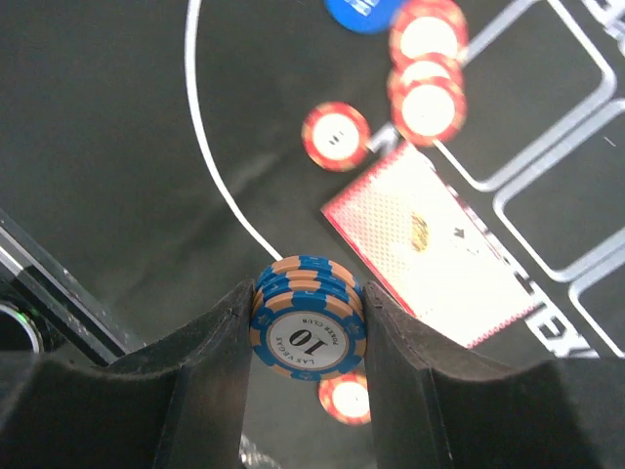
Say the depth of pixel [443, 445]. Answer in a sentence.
Seen from the camera, pixel [443, 445] lies at a depth of 6.2 centimetres.

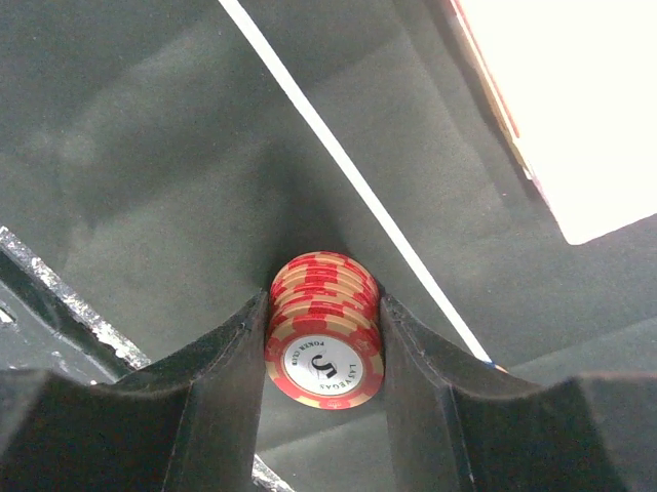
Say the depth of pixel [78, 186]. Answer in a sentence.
Seen from the camera, pixel [78, 186] lies at a depth of 14.7 centimetres.

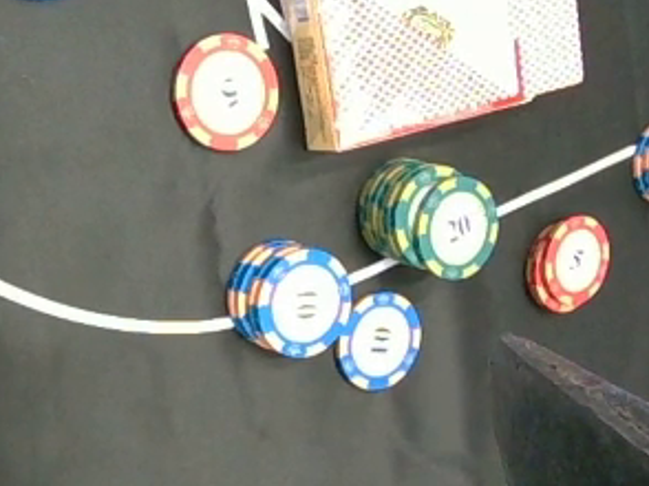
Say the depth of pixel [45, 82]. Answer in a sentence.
Seen from the camera, pixel [45, 82] lies at a depth of 26.6 centimetres.

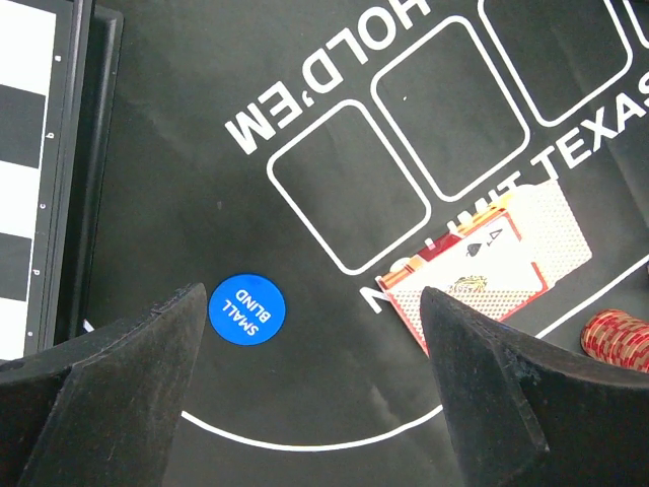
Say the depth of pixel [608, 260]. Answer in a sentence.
Seen from the camera, pixel [608, 260] lies at a depth of 28.2 centimetres.

